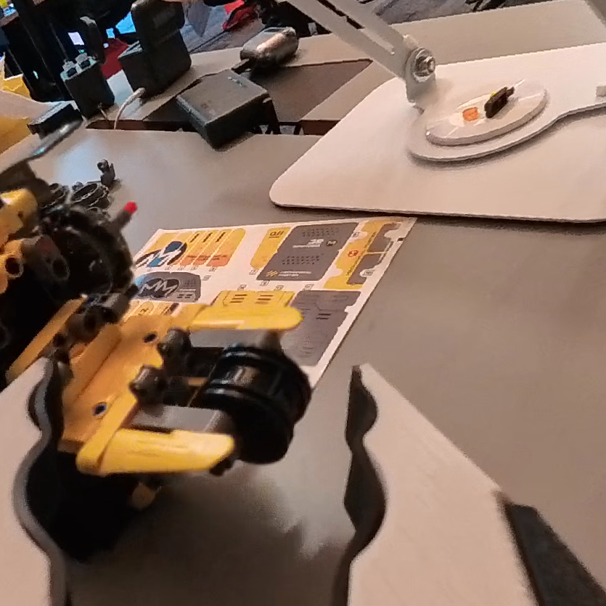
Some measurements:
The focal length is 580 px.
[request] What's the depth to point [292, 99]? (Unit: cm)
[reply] The camera is 54.8 cm from point [292, 99].
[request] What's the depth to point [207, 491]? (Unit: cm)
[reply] The camera is 22.2 cm from point [207, 491].
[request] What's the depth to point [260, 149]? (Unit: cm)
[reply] The camera is 48.4 cm from point [260, 149].
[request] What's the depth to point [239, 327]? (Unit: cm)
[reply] The camera is 17.4 cm from point [239, 327].
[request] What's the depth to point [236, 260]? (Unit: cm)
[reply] The camera is 36.3 cm from point [236, 260].
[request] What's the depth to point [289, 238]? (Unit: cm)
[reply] The camera is 36.3 cm from point [289, 238].
